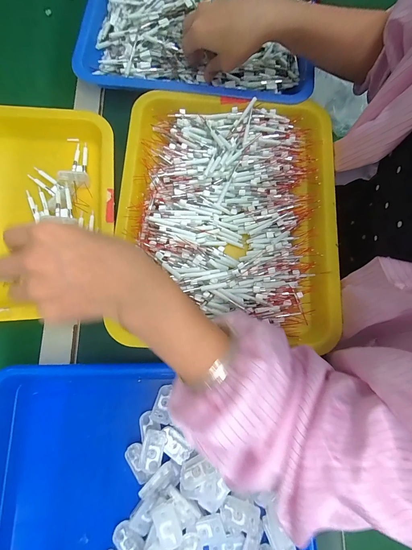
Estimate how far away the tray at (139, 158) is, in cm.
32.8
